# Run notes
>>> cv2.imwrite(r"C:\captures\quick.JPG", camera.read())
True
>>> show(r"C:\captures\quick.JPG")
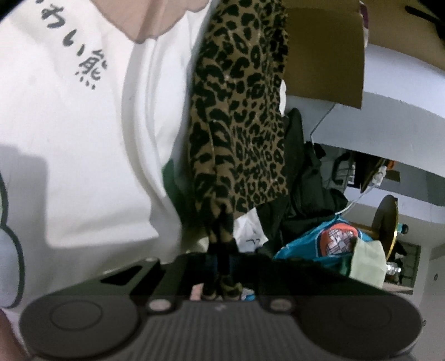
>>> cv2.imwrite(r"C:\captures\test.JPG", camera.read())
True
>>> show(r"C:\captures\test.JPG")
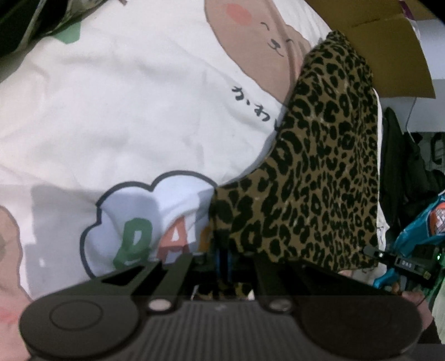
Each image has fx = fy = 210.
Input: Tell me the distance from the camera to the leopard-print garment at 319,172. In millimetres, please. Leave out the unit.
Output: 212
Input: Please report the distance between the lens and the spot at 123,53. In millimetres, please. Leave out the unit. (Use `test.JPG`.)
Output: 99
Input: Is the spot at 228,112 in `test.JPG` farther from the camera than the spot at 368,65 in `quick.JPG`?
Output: no
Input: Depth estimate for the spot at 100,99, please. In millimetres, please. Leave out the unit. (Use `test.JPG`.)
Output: 96
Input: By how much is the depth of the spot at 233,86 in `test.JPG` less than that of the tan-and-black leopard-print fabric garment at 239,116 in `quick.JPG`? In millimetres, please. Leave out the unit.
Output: 122
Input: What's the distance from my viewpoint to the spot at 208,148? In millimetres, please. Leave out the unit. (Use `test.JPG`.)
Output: 138
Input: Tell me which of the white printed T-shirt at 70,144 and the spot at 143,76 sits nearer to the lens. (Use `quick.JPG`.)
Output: white printed T-shirt at 70,144
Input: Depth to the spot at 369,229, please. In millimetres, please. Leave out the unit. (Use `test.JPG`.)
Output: 290
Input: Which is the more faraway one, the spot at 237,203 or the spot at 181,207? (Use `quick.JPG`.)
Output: spot at 237,203
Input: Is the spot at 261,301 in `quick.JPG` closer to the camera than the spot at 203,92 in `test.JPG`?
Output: yes
